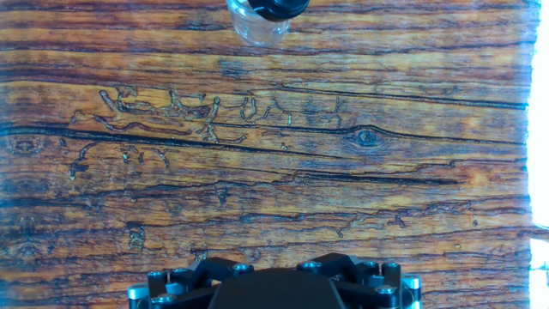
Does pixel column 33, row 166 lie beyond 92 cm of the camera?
no
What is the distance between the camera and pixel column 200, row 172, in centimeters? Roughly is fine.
44 cm
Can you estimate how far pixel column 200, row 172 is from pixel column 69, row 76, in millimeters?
182 mm
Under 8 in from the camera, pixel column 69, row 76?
no
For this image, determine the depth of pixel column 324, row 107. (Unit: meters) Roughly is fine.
0.45 m
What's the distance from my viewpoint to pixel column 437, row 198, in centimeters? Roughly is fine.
45 cm
